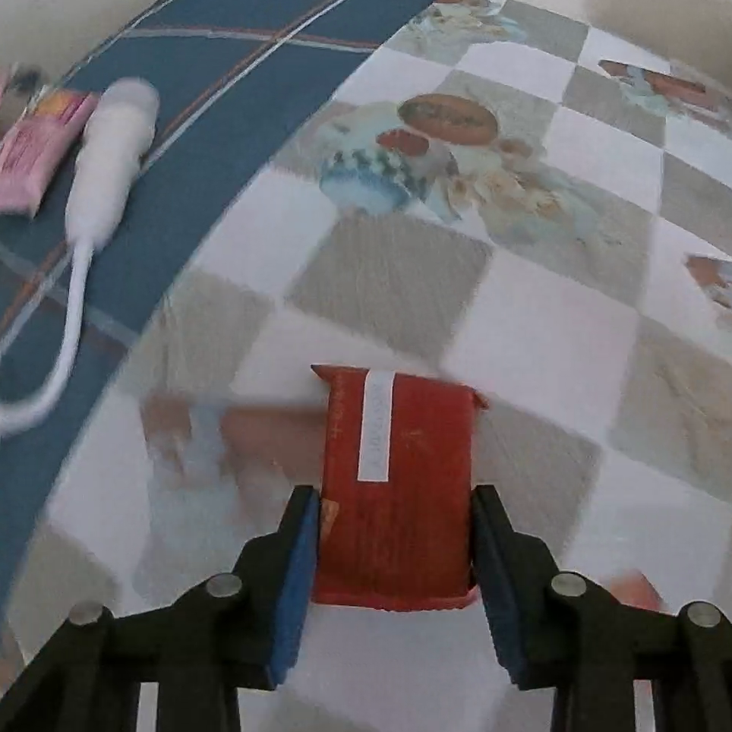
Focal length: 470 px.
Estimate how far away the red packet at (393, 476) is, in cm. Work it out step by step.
Real size ≈ 6.0 cm
Edge pixels: (386, 610), (400, 373)
Size in the image = √((400 − 386)² + (610 − 373)²) = 237 px
Depth = focal length × real size ÷ size in the image = 470 × 6.0 ÷ 237 = 11.9 cm
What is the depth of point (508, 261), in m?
0.181
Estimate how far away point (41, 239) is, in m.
0.194
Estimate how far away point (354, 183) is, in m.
0.197
